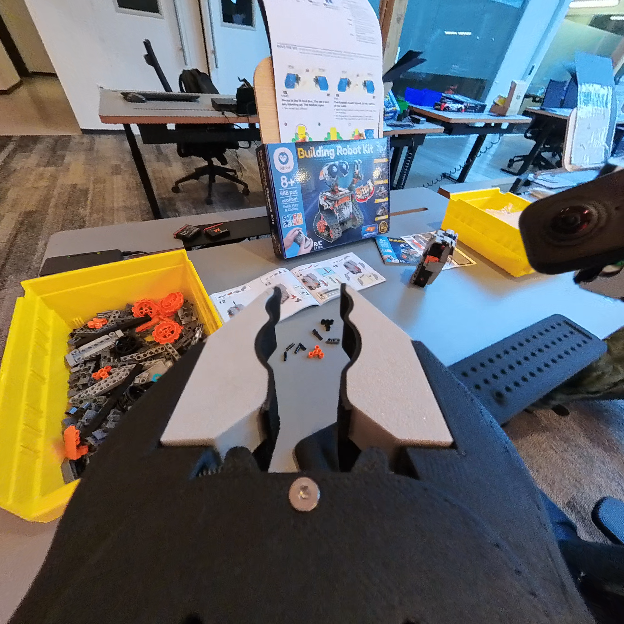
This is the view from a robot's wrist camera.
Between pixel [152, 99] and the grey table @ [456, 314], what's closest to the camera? the grey table @ [456, 314]
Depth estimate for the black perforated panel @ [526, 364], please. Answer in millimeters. 435 mm
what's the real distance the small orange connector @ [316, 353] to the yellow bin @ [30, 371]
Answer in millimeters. 355 mm
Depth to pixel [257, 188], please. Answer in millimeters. 2711 mm
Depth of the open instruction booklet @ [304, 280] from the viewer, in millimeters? 566 mm
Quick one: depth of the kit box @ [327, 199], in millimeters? 594 mm
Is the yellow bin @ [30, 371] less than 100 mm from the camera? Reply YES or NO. NO
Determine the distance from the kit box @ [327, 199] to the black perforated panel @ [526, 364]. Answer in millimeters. 497 mm
